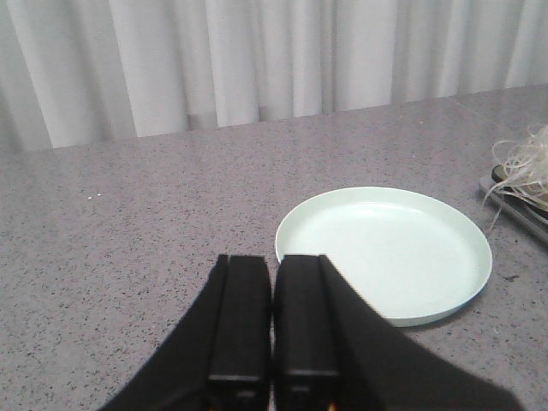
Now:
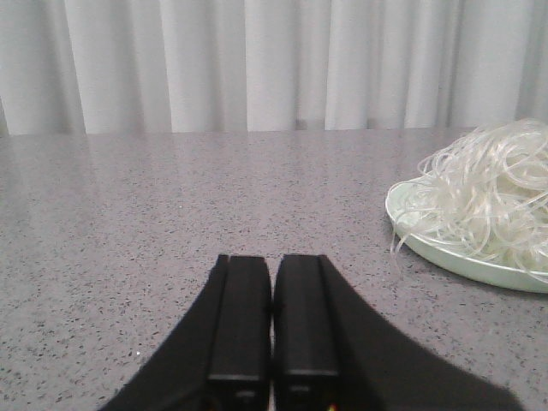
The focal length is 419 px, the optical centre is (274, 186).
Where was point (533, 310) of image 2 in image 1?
hidden
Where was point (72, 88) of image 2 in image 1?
out of view
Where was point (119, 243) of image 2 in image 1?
[11, 332]
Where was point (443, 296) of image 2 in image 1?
hidden
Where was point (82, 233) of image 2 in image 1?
out of view
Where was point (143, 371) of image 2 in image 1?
on the gripper
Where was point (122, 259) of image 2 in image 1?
[17, 355]
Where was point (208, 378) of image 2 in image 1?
on the gripper
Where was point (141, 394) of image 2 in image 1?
on the gripper
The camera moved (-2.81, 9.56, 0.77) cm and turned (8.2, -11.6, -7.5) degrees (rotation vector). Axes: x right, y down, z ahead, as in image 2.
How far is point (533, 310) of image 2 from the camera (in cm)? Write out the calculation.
Same point in image 1: hidden, so can't triangulate
Estimated depth ≈ 25.0 cm
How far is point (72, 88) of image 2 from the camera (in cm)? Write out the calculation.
Same point in image 1: out of view, so can't triangulate
Estimated depth ≈ 73.4 cm
